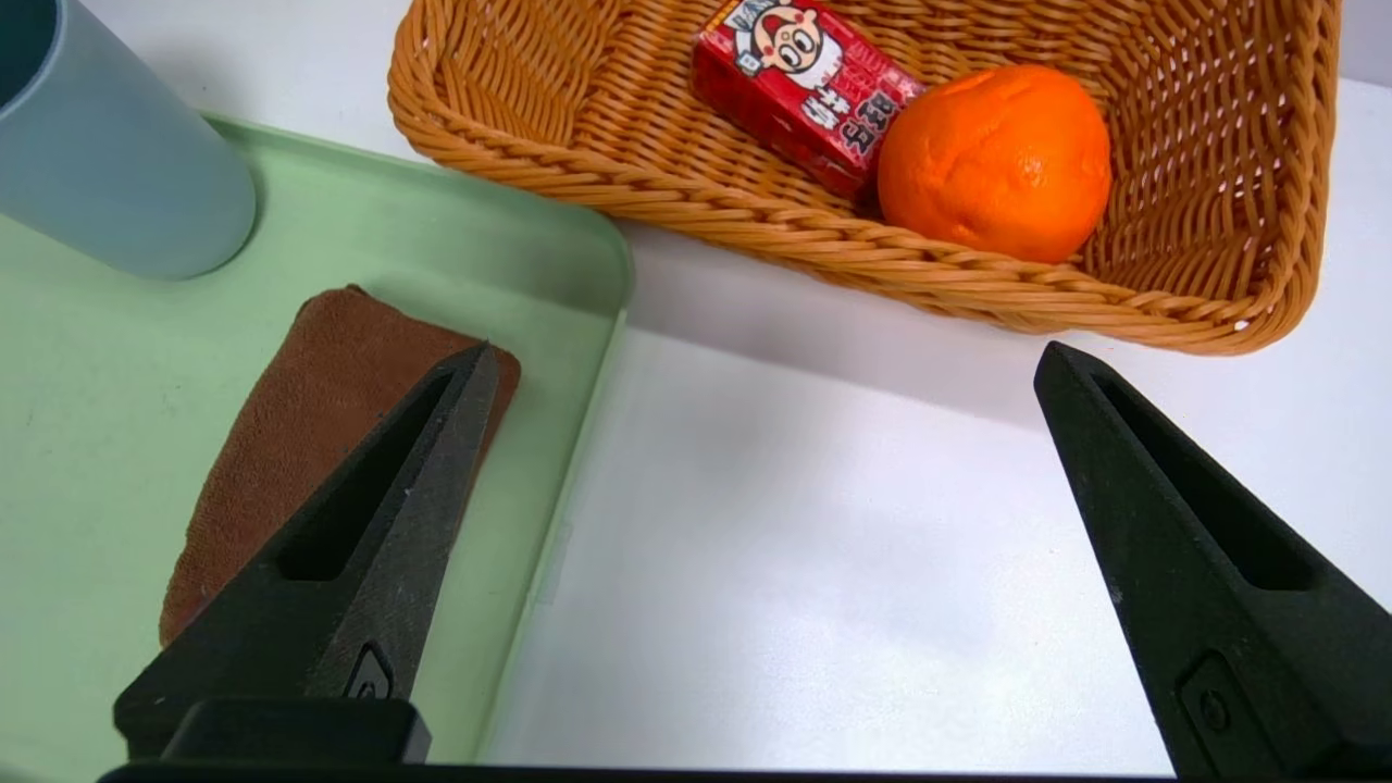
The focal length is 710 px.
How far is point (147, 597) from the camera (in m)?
0.264
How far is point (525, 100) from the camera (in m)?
0.275
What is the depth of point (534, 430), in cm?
28.3
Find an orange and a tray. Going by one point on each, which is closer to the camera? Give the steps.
Orange: at (997, 148), depth ≈ 22.3 cm
Tray: at (133, 355), depth ≈ 29.0 cm
Compare the depths: 22.3 < 29.0
Answer: orange
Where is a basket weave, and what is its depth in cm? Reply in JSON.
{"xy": [544, 101], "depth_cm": 28.7}
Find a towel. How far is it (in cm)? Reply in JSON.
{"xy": [355, 355], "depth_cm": 22.9}
